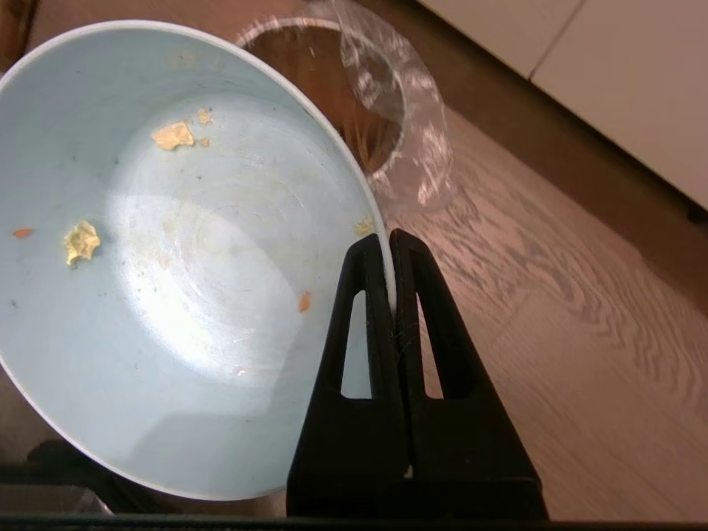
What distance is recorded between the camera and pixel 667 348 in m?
0.741

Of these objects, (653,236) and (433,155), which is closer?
(433,155)

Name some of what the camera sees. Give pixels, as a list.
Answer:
- dish [155, 280]

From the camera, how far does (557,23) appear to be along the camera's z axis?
585 millimetres

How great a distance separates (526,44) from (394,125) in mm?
313

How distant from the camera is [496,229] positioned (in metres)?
0.760

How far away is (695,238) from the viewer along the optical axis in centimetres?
78.1

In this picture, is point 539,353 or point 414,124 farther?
point 539,353

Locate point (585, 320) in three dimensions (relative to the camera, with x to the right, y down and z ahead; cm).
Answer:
(35.8, 8.5, 74.0)

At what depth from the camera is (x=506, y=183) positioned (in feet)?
2.553

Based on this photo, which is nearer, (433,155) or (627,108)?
(433,155)

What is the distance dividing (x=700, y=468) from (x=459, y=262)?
46.1cm

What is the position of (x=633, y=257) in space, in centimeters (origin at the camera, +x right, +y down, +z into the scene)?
(44.7, -1.3, 76.5)

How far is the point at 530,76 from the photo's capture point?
68.6 cm

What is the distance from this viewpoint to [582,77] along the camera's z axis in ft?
2.044

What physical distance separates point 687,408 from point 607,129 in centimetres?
43.7

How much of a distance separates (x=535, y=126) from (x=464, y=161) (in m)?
0.143

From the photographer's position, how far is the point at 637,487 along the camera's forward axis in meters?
0.690
